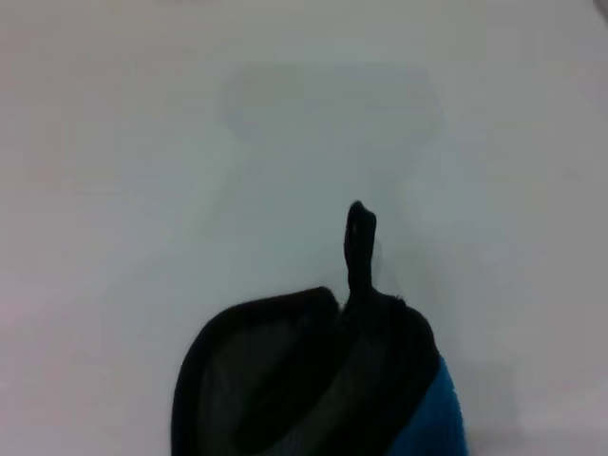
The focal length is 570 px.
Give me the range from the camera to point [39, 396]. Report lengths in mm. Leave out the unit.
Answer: 224
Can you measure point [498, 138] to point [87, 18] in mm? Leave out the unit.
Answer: 216
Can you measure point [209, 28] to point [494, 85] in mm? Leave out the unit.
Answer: 149
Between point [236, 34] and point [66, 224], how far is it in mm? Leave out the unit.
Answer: 126
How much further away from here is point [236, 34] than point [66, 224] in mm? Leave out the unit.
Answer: 44
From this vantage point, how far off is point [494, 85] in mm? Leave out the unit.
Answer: 297
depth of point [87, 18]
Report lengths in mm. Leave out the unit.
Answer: 296
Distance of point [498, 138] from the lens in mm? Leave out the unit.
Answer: 287
